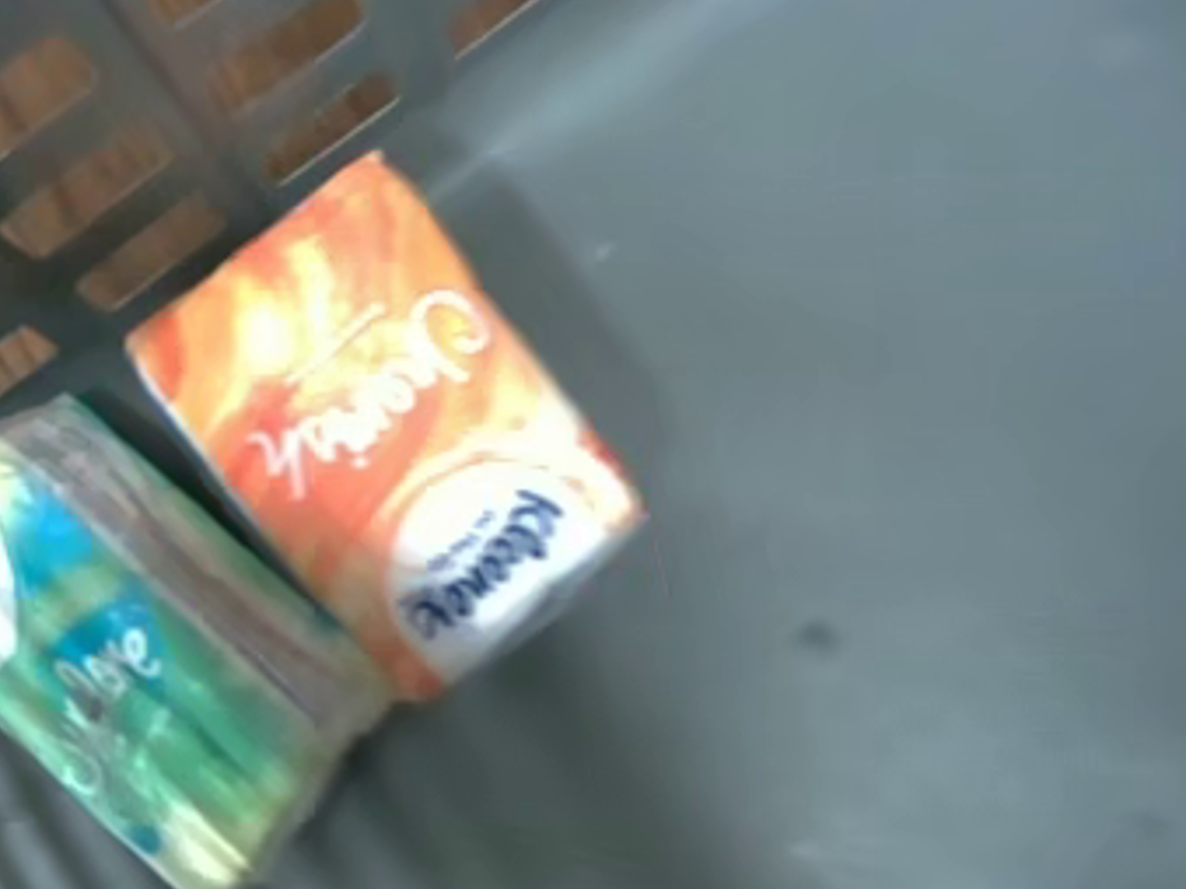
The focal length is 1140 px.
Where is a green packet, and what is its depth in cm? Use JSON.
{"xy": [103, 624], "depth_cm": 17.0}
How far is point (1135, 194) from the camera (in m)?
0.194
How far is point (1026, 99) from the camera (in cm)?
19.7
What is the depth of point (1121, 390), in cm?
19.3
